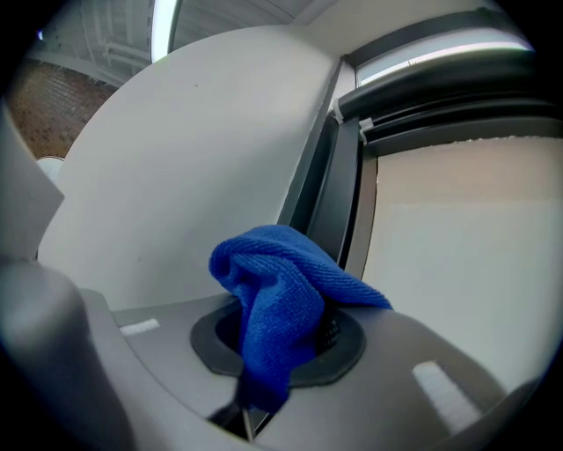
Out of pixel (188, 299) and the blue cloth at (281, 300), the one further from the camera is pixel (188, 299).
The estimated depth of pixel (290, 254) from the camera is 5.3 cm.
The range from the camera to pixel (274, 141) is 18.0 cm.
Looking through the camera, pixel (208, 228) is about 13.2 cm away.
